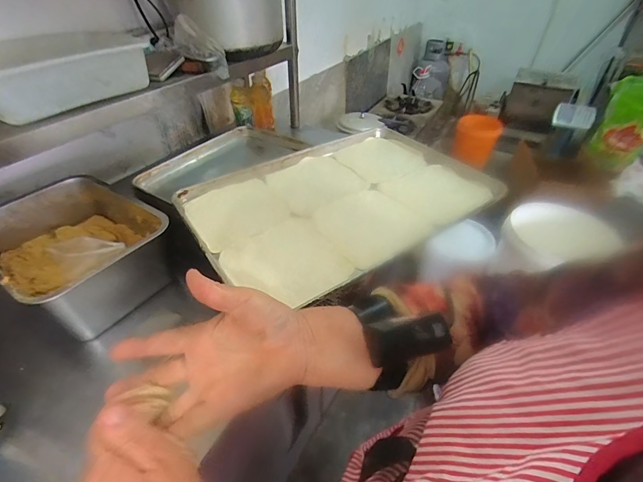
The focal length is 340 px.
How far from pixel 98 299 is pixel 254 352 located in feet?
1.52

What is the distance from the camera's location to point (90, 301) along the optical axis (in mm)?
580

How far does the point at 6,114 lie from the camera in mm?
612

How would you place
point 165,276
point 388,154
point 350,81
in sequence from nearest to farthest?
1. point 165,276
2. point 388,154
3. point 350,81

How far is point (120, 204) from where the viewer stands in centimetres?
74.0

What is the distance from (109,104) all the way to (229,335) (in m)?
0.74

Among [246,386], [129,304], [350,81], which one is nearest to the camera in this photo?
[246,386]

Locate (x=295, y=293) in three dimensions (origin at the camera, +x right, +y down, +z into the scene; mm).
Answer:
(-41, 82, 524)

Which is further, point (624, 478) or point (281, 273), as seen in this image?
point (281, 273)

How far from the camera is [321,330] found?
0.29 m

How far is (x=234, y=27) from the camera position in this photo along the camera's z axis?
92.1cm

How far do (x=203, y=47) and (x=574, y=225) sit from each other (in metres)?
1.28

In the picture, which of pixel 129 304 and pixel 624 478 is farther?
pixel 129 304

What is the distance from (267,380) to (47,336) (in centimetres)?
72.1

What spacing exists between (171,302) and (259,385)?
20.85 inches

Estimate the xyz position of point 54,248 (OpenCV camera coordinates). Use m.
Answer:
(-0.399, 0.011, 0.505)

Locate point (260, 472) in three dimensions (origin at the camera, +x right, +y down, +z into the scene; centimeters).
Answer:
(-17.3, 66.2, 96.2)

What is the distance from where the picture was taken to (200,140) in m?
1.32

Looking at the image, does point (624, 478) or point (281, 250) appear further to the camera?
point (281, 250)

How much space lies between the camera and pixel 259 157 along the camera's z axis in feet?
3.21

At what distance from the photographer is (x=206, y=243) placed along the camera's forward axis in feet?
1.94

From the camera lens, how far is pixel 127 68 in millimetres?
713

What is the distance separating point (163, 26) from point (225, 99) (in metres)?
0.37
